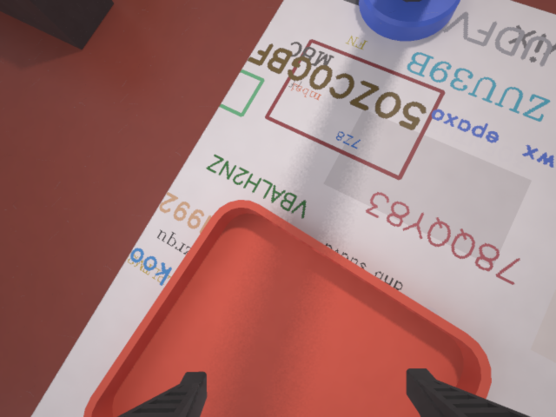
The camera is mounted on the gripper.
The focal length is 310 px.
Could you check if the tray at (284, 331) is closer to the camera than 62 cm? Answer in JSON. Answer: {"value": true}
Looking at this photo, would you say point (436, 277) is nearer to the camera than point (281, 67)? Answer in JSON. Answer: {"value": true}
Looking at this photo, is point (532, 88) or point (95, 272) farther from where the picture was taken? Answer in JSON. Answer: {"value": "point (95, 272)"}
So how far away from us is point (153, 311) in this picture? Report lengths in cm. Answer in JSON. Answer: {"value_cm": 24.2}
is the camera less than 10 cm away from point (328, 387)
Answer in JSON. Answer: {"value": false}
